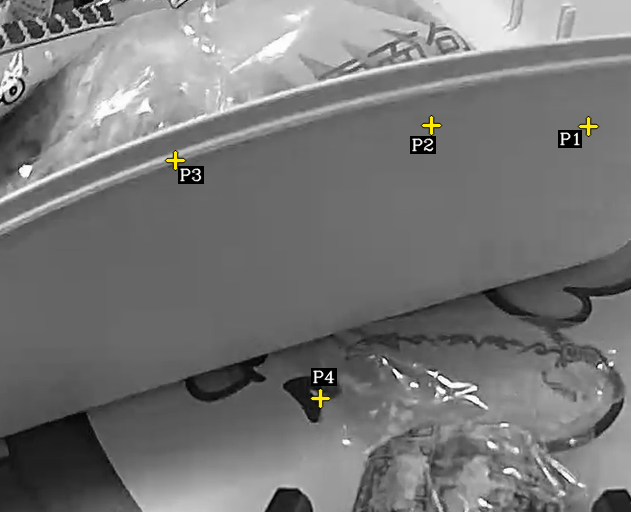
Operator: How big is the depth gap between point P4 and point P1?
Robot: 5.3 centimeters
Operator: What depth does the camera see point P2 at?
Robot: 9.2 centimeters
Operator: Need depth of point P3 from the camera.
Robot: 8.6 centimeters
